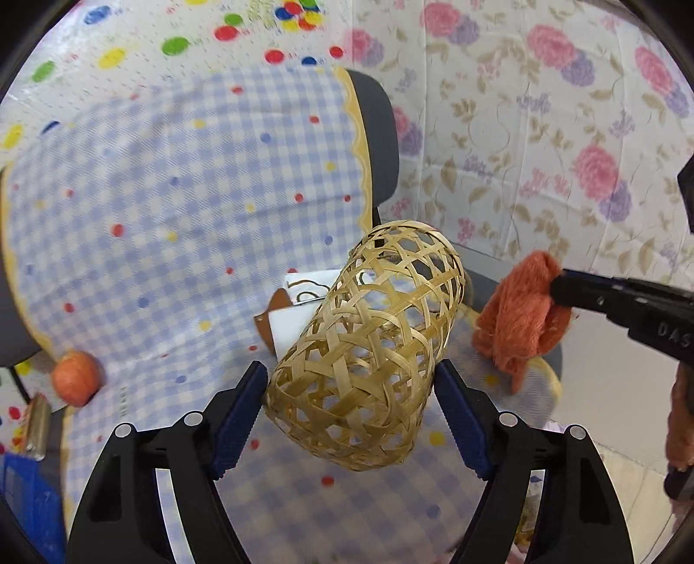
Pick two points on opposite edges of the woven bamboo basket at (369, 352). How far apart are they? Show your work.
True size ≈ 5.8 cm
Edges: (311, 319), (435, 364)
Apparent size = sqrt((435 - 311)^2 + (364 - 319)^2) = 132 px
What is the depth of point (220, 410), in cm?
7.5
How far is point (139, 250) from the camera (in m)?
0.241
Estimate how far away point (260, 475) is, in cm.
16.3
